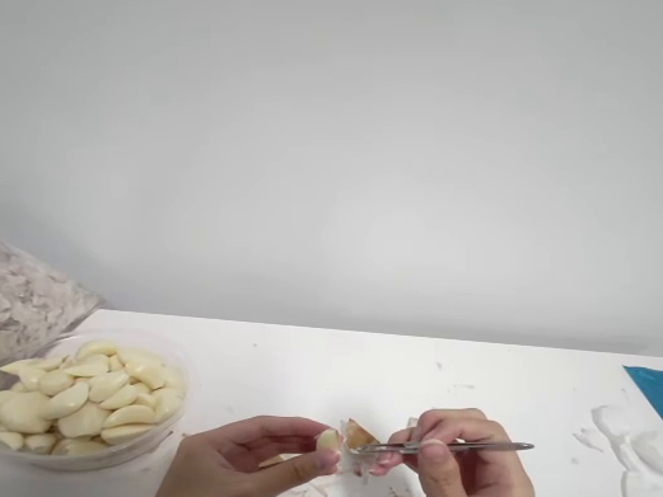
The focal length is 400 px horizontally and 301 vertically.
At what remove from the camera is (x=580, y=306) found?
853 mm

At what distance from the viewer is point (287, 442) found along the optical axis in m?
0.22

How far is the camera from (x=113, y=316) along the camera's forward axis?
0.42m

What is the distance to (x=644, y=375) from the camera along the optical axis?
47.3 cm

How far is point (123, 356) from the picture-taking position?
0.29m

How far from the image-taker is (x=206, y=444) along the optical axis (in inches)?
7.61

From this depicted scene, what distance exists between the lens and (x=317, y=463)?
18.8 centimetres

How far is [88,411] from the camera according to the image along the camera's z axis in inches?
8.99

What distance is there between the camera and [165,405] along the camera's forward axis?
0.802 feet
